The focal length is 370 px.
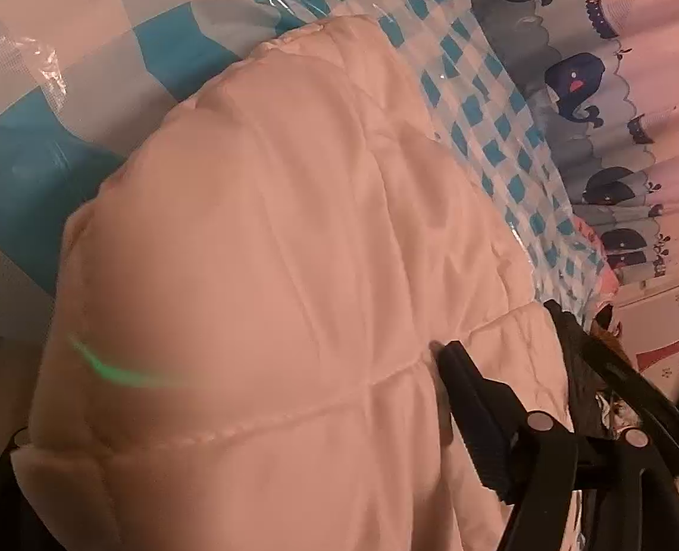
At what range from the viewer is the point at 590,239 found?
1.256m

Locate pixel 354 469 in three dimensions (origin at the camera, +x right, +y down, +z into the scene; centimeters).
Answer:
(0.4, 4.8, 8.2)

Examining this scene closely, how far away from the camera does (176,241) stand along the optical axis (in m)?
0.062

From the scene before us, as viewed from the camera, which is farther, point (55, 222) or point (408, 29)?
point (408, 29)

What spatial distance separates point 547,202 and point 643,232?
814 millimetres

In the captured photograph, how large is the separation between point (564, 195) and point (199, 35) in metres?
1.198

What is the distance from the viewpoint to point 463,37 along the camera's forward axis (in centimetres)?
64.7

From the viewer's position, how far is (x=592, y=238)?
126.8 centimetres

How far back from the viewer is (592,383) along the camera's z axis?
0.733 m

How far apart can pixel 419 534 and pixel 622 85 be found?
126.1 cm

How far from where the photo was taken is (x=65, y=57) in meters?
0.071

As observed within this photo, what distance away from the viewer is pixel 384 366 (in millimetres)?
102

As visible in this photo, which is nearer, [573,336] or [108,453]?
[108,453]

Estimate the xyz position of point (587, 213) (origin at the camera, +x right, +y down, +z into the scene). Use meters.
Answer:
(0.991, -0.232, 1.213)

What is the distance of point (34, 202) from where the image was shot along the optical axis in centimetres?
7.2

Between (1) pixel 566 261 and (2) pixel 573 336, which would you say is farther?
(1) pixel 566 261

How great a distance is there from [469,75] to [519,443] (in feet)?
2.446
